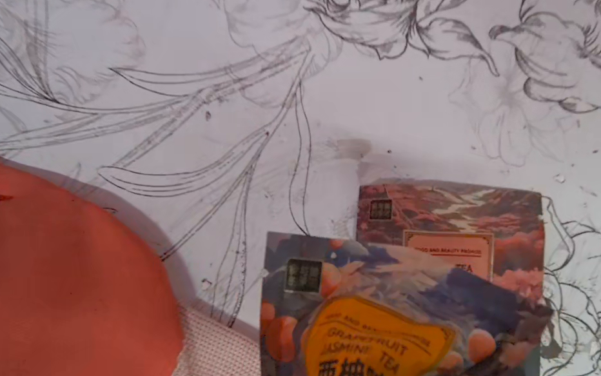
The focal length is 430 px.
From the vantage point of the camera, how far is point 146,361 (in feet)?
0.587

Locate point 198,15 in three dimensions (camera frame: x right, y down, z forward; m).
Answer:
(-0.045, -0.073, 0.220)

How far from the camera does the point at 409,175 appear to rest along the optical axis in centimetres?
18.7

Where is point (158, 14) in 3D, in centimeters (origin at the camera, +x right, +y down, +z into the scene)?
(-6.3, -7.4, 22.4)

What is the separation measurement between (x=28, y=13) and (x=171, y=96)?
82mm

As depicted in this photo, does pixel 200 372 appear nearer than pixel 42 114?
Yes

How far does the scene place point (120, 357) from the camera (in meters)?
0.185

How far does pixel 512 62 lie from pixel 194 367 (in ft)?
0.602

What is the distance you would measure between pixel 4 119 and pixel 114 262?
90 mm

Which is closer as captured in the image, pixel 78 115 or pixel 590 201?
pixel 590 201

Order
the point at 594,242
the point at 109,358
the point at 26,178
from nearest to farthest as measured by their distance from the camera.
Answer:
the point at 594,242 < the point at 109,358 < the point at 26,178

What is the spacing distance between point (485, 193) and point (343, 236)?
0.064m

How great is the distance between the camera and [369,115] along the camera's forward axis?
19.5cm

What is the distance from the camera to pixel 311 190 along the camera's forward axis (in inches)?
7.60

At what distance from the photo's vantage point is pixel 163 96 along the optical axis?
0.215 m

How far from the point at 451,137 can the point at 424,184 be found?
2.3cm

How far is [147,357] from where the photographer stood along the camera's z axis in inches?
7.05

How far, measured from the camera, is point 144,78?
21.9cm

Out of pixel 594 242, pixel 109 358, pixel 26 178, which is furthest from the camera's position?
pixel 26 178

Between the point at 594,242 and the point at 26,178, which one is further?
the point at 26,178

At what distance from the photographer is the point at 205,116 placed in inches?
8.25

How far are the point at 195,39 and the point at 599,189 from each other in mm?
191

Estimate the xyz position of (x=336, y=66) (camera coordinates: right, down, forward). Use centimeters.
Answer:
(1.8, -5.0, 20.3)
